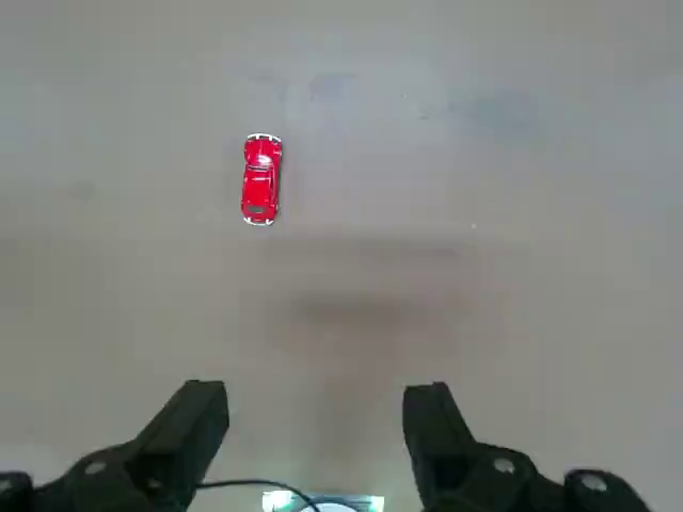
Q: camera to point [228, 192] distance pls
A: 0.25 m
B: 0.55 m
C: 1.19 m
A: B: 0.55 m
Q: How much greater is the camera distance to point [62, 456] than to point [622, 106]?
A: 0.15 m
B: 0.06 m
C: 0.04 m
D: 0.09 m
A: A: 0.15 m
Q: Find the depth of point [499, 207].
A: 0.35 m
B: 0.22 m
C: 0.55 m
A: C: 0.55 m
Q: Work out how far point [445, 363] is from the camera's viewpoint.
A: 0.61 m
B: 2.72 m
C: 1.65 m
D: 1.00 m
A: A: 0.61 m
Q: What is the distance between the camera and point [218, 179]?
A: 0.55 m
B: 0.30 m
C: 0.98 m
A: A: 0.55 m
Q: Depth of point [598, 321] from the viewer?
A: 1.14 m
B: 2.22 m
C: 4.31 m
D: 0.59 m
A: D: 0.59 m
